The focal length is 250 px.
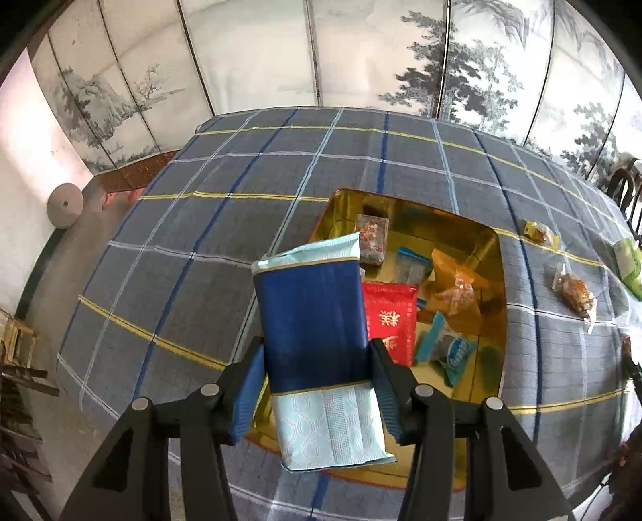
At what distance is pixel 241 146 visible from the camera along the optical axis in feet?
1.317

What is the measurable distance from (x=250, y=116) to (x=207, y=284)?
462mm

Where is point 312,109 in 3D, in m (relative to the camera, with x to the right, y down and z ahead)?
(-0.009, -0.383, 0.470)

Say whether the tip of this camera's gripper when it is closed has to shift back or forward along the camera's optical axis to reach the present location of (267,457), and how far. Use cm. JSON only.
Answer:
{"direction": "forward", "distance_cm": 3.0}

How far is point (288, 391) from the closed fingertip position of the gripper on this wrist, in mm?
36

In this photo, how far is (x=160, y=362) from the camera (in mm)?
208

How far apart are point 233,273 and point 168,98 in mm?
1216

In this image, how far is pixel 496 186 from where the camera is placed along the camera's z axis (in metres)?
0.300

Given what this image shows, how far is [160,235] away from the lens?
302mm

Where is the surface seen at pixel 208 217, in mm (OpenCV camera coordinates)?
(-147, -81, 307)

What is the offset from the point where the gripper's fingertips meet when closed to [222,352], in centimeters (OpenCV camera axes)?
(-8.8, 3.6, 8.1)

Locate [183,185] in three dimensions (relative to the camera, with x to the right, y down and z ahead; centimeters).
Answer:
(-22.8, -15.7, 35.9)

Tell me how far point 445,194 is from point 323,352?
29.6cm

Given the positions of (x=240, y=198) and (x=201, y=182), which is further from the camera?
(x=201, y=182)

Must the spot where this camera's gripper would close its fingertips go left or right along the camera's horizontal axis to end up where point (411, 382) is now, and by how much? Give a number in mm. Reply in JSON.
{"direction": "right", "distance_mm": 35}

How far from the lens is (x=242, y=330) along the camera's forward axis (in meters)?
0.221

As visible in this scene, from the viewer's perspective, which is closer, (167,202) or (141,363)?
(141,363)

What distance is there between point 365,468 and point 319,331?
0.138m

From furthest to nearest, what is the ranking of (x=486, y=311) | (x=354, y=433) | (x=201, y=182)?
1. (x=201, y=182)
2. (x=486, y=311)
3. (x=354, y=433)

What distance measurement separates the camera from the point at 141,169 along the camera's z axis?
124.4 centimetres

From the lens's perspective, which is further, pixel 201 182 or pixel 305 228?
pixel 201 182

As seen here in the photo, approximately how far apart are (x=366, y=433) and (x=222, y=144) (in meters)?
0.514

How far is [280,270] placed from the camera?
111 millimetres

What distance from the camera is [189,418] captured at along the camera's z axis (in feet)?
0.194

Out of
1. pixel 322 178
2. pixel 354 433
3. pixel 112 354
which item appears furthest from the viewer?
pixel 322 178

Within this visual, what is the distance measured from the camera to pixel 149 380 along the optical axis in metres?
0.198

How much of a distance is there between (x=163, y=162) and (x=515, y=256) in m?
1.679
